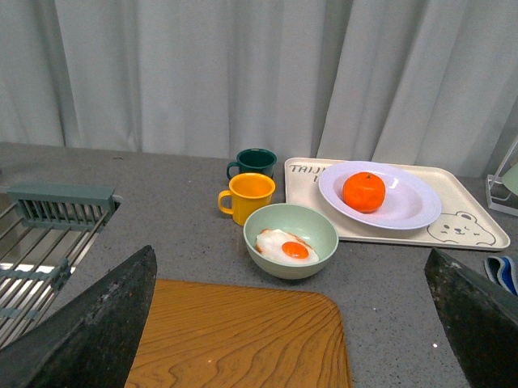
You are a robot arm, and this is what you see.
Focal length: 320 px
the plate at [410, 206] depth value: 62cm
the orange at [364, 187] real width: 7cm
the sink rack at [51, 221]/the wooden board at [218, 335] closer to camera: the wooden board
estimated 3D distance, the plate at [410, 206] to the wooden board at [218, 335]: 45cm
